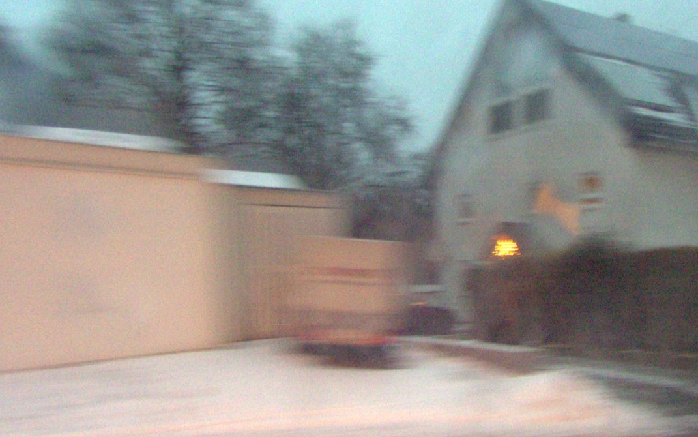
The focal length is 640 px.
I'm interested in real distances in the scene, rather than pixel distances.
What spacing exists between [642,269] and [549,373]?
5950mm

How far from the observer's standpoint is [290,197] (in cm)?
1055

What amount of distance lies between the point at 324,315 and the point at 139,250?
2320mm

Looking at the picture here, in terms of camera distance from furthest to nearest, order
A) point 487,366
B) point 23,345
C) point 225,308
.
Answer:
point 225,308 → point 487,366 → point 23,345

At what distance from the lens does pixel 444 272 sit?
25706 mm

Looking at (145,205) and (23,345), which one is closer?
(23,345)

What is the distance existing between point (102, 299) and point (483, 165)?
18.0 m

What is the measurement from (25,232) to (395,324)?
13.8 feet

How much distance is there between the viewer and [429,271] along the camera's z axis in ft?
99.5

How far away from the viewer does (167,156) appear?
27.2 ft

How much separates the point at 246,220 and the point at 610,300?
7070 millimetres

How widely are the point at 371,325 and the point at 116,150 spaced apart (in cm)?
354

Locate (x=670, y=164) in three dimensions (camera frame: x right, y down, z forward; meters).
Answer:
(9.58, -1.60, 18.38)

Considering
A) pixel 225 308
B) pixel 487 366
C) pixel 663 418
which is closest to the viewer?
pixel 663 418

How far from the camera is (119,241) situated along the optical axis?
312 inches

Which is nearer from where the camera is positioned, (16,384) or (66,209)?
(16,384)

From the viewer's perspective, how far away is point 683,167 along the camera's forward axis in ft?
61.0

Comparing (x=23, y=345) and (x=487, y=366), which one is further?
(x=487, y=366)

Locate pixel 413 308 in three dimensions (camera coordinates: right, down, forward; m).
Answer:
(0.83, 1.10, 8.10)

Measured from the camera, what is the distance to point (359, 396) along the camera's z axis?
6.62 meters

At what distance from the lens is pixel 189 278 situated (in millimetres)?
8452

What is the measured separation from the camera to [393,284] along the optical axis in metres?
7.98

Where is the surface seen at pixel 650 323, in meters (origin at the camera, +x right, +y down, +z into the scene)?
(5.64, 1.86, 11.35)
